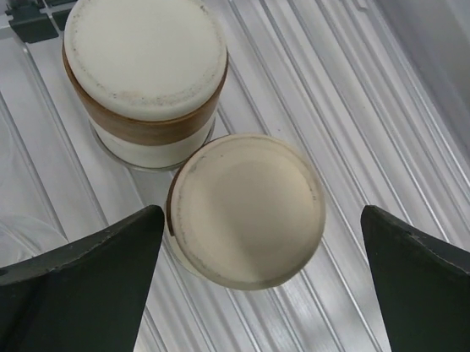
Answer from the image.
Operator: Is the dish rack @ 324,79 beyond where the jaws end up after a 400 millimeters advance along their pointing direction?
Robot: no
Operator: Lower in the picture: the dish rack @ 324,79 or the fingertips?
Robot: the fingertips
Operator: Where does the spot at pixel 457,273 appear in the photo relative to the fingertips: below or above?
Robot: below
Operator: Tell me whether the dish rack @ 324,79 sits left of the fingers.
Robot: no
